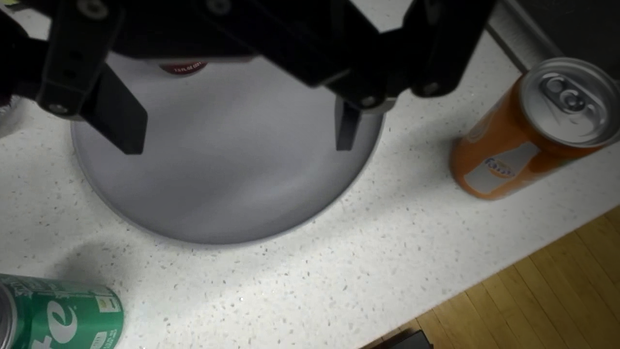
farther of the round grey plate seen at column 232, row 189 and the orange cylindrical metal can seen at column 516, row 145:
The round grey plate
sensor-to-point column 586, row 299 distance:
105.8 cm
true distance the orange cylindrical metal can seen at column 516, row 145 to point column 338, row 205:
12.9 cm
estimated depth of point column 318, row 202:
27.2 cm
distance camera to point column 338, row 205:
28.2 cm
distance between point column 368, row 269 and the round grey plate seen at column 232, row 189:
12.3 cm
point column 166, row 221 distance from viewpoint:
27.3 cm
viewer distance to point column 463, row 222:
27.5 cm
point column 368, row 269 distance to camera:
26.6 cm
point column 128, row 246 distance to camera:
27.6 cm
